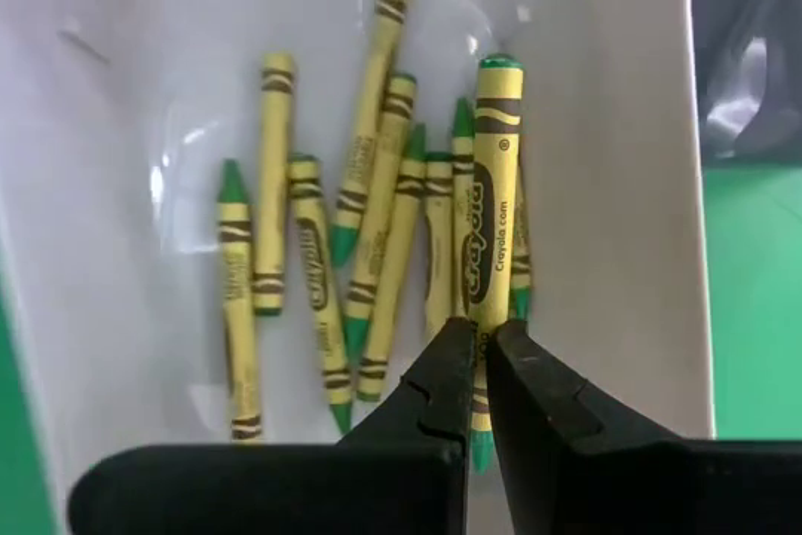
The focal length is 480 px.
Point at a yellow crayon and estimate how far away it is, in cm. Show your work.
Position in the image: (278, 61)
Endpoints: (267, 314), (278, 54)
Size in pixels = √((278 - 267)² + (314 - 54)²) = 260 px
Physical size ≈ 7.9 cm
Distance = focal length × physical size / size in pixels = 480 × 7.9 / 260 = 14.6 cm
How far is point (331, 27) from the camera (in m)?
0.15
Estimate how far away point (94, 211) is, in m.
0.13
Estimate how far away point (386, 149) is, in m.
0.15
